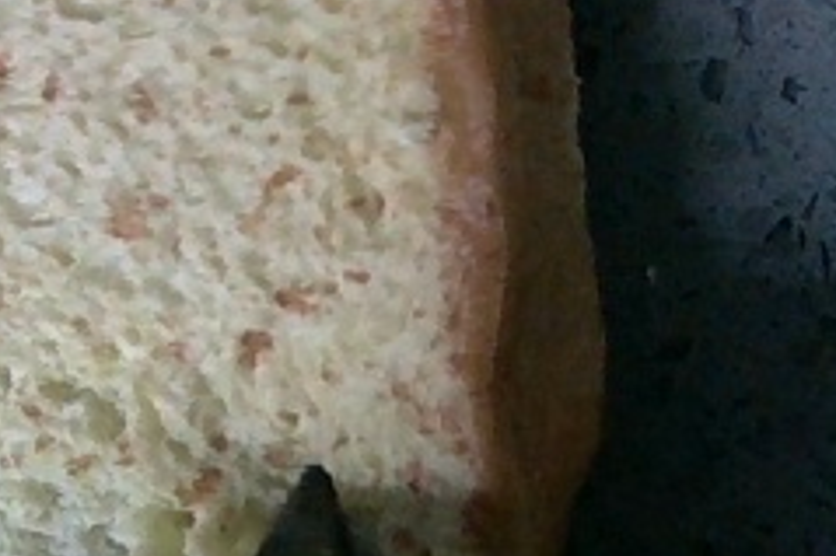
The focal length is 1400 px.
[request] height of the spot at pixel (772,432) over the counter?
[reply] ~0.0 centimeters
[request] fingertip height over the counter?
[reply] ~1.8 centimeters
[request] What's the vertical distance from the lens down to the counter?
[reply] ~9.4 centimeters
